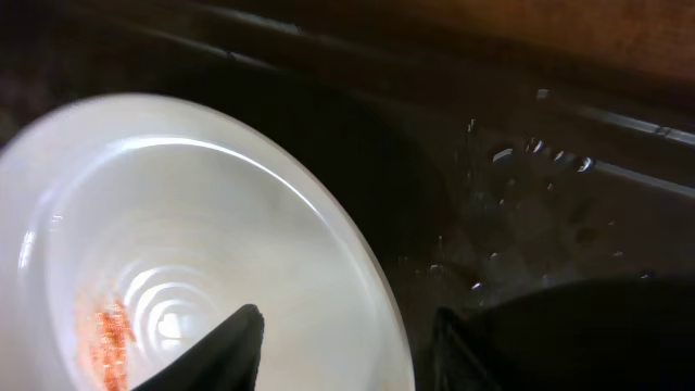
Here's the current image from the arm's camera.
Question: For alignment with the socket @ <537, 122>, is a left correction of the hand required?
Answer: I don't see any socket in this image.

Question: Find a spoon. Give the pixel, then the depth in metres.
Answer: I don't see any spoon in this image.

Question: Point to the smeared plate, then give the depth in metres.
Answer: <217, 217>, 0.13 metres

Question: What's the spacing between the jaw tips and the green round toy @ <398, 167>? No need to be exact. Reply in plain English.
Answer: I can't see the green round toy here.

